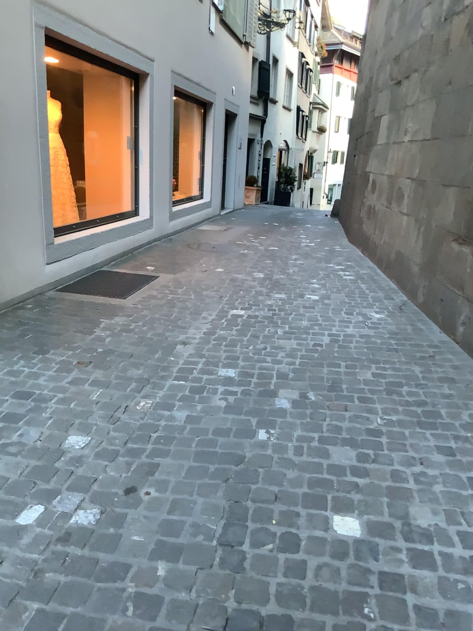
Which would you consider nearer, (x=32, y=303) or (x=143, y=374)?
(x=143, y=374)

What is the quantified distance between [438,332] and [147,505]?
260 cm

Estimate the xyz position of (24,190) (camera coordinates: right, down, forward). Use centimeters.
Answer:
(-157, -89, 391)

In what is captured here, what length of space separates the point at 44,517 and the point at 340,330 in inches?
97.0

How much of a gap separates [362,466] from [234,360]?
1.24m

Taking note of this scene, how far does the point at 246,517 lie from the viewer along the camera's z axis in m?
1.83

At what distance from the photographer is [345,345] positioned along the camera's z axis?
347cm

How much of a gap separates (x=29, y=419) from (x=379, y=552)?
1.62 meters

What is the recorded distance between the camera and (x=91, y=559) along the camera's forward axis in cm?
164

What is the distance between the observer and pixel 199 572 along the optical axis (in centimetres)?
159

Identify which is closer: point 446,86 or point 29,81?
point 29,81

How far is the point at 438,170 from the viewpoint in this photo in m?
4.28

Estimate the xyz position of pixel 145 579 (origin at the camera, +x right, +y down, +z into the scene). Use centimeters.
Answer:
(-27, 81, 157)

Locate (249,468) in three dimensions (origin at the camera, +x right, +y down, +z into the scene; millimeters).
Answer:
(54, 647, 2121)

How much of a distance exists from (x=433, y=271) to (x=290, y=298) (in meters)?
1.18

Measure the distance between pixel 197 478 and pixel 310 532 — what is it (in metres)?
0.51

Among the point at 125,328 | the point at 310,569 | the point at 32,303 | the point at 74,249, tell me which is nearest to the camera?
the point at 310,569

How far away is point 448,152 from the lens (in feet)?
13.5

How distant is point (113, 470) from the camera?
2094 millimetres

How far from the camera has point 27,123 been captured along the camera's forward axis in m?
3.87

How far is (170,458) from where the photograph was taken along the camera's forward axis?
7.19 ft

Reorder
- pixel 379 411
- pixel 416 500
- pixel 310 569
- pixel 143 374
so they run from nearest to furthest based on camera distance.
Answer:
pixel 310 569 < pixel 416 500 < pixel 379 411 < pixel 143 374

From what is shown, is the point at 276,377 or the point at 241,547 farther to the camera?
the point at 276,377
